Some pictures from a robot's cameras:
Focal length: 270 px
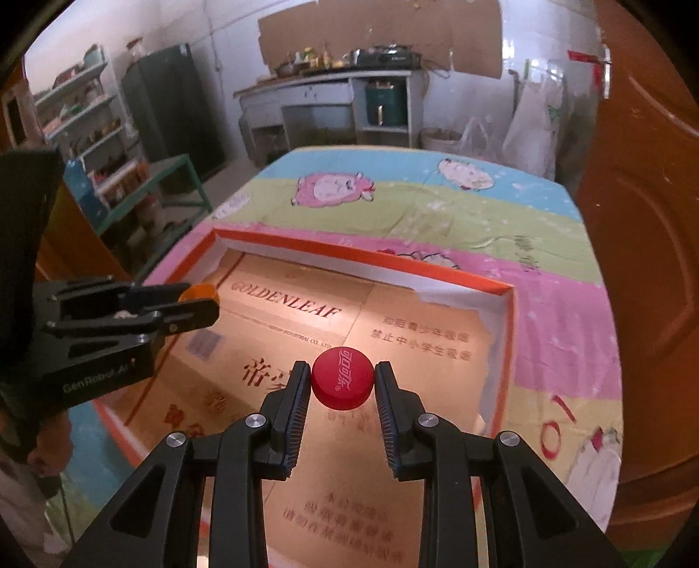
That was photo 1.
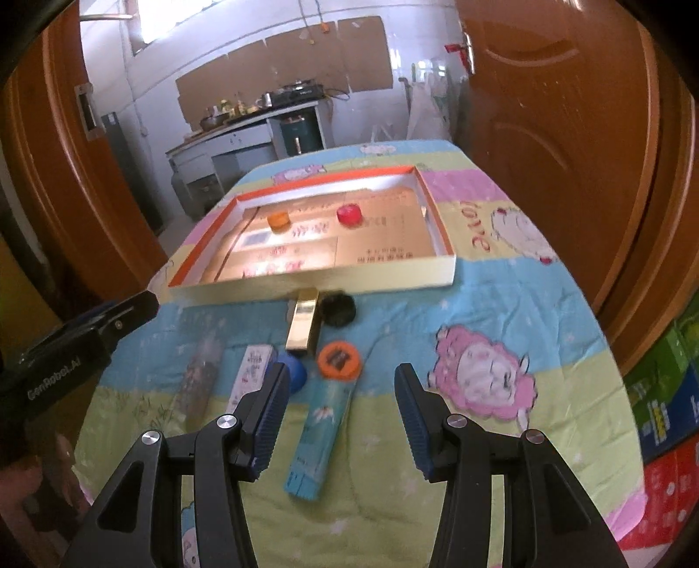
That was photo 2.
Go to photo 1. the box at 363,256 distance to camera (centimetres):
21.1
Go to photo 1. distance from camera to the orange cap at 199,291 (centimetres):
16.4
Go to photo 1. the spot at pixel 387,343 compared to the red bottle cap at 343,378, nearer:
red bottle cap at 343,378
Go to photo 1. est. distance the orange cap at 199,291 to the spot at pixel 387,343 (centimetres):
13.6
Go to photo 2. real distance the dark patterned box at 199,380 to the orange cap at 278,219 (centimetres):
23.4
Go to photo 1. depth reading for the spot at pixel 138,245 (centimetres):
143.4
